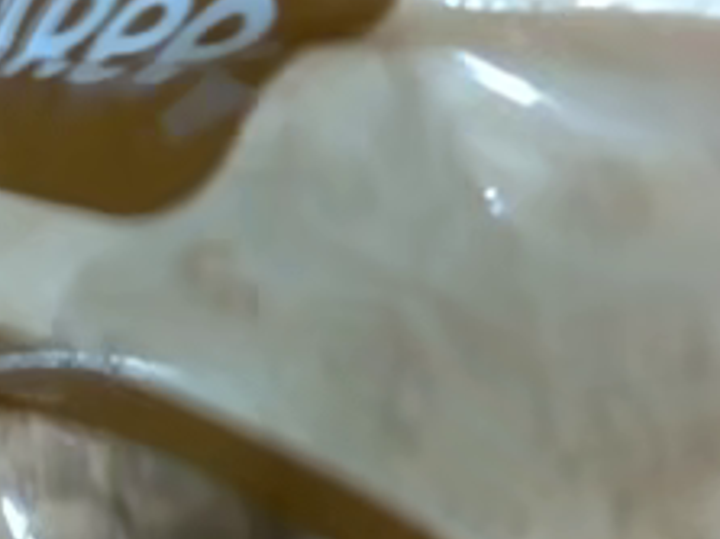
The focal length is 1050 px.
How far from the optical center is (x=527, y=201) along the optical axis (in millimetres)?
88

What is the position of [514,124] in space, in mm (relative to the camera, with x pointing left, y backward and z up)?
(-12, -89, 12)

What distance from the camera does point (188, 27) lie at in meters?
0.112

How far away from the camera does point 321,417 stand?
0.301ft

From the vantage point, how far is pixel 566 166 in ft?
0.284

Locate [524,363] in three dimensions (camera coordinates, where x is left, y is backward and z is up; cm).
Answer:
(-1.2, -8.6, -0.7)

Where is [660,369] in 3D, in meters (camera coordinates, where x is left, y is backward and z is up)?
(-0.021, -0.082, -0.007)

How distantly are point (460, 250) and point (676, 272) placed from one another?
0.017 m

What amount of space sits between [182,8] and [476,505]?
61 millimetres

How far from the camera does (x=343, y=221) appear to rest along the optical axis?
9.5cm

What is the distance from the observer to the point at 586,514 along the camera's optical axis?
8.2 cm

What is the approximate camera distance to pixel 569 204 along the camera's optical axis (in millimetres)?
86

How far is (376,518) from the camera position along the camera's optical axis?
87mm

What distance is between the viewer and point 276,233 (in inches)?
3.91

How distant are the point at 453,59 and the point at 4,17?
0.069 m

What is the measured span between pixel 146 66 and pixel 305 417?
0.153 feet

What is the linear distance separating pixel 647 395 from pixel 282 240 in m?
0.035
